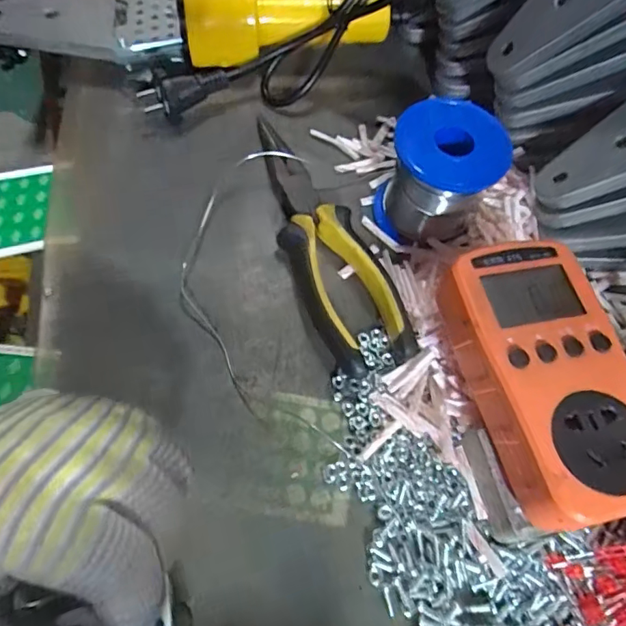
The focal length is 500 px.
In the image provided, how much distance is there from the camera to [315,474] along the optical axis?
24.6 centimetres

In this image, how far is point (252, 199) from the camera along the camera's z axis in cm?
31.3

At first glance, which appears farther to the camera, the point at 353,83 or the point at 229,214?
the point at 353,83

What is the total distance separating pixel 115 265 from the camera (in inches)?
11.07

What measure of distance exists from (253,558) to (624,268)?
0.889 feet

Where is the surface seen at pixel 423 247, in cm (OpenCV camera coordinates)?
(6.6, -3.9, 29.9)

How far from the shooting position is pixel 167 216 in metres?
0.297

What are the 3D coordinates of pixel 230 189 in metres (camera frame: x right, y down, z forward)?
(-0.052, -0.077, 0.313)

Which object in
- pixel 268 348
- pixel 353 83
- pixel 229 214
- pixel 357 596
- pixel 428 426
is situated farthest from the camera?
pixel 353 83

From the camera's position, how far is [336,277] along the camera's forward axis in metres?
0.292

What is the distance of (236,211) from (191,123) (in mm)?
73

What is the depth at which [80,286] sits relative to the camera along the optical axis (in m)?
0.273

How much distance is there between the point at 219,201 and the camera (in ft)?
1.010

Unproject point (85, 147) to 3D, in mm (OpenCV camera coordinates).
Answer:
(-143, -104, 314)

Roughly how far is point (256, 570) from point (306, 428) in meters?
0.068

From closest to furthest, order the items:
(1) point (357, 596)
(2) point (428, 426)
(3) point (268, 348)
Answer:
1. (1) point (357, 596)
2. (2) point (428, 426)
3. (3) point (268, 348)

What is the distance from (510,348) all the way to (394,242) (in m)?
0.112

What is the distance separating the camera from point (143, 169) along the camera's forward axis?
0.308 metres

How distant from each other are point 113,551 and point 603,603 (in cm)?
20.9

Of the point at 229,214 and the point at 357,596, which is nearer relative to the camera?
the point at 357,596

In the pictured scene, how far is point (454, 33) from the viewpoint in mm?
337

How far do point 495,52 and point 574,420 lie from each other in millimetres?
221

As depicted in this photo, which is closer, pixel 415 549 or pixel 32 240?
pixel 415 549
